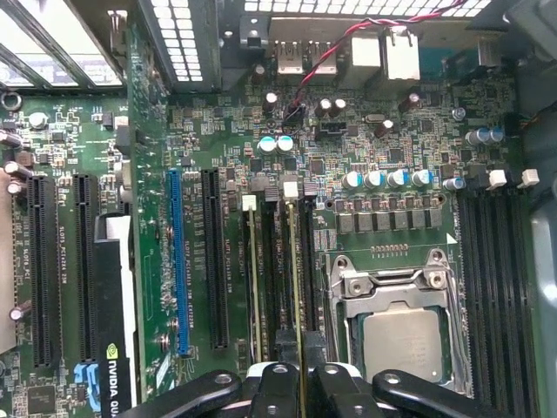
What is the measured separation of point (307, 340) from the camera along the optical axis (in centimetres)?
14.5

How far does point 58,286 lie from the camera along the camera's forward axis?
168 mm

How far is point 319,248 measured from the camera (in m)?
0.19

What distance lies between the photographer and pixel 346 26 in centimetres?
16.3

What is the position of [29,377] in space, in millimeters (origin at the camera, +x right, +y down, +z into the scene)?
(-120, 79, 165)

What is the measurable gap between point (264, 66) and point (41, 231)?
137 mm

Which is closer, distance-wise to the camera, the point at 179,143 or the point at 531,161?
the point at 179,143

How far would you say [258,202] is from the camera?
7.03 inches

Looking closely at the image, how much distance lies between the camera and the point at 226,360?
178 mm

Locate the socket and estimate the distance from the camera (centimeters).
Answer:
[401, 326], 18.3 centimeters

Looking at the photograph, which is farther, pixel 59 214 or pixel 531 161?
pixel 531 161

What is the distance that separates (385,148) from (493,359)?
0.441ft

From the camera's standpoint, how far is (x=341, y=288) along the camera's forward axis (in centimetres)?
18.6

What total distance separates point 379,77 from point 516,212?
0.383 feet

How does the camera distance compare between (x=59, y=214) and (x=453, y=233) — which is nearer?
(x=59, y=214)

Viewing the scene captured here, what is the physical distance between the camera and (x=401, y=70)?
0.17 m

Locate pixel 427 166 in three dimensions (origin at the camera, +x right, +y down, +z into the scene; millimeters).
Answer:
(87, -27, 198)

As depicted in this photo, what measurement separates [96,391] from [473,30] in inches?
9.93
